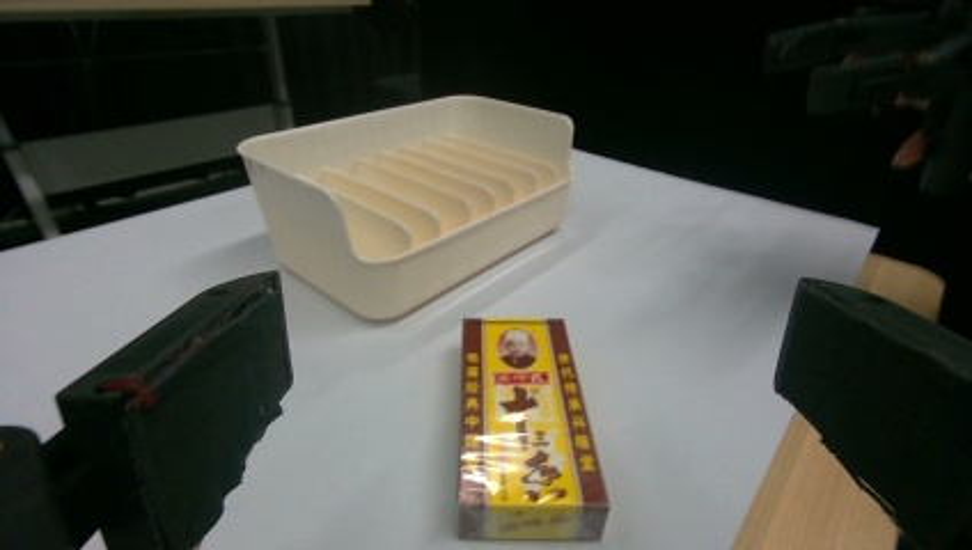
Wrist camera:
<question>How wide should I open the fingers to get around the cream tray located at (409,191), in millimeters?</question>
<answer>242 mm.</answer>
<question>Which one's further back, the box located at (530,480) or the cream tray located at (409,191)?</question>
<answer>The cream tray.</answer>
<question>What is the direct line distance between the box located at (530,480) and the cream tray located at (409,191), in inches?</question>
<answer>9.2 in.</answer>
